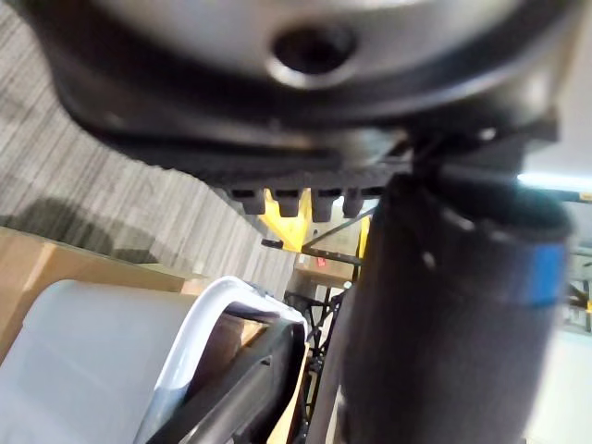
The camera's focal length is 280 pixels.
Prompt: the depth at the point at 453,248?
Response: 1.9 inches

Prompt: For the point at 55,113 and the point at 358,323, which is farther from the camera?
Response: The point at 55,113

Prompt: In the actual world, the point at 179,365 is how far from the point at 358,323?
Response: 11.6 inches

Prompt: If you measured from the camera, would the point at 43,184 or the point at 179,365 be closer?
Response: The point at 179,365

Prompt: Determine whether the point at 198,352 is located at a distance greater than 6.6 inches from the camera. Return a boolean.
Response: True

